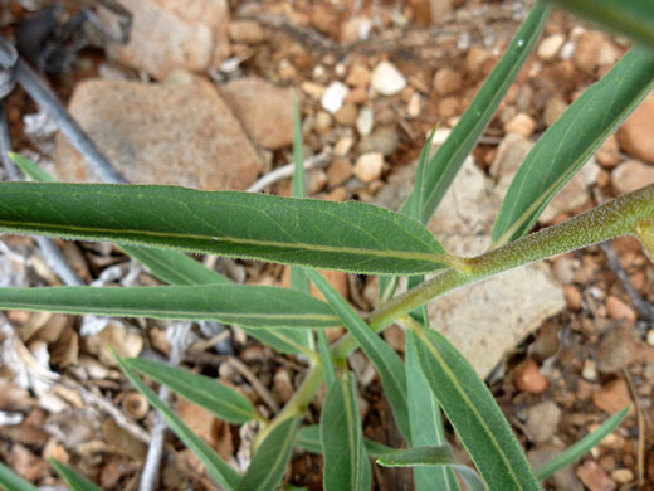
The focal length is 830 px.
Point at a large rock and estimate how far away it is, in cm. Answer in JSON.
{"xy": [491, 297], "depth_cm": 32.4}
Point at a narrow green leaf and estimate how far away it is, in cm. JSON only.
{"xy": [298, 193], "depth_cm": 28.5}
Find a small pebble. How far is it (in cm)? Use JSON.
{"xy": [613, 397], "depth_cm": 31.7}
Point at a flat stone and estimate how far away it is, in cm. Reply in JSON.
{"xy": [160, 134], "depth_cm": 34.7}
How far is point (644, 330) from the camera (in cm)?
32.6
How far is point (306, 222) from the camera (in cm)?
19.8
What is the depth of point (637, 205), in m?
0.191
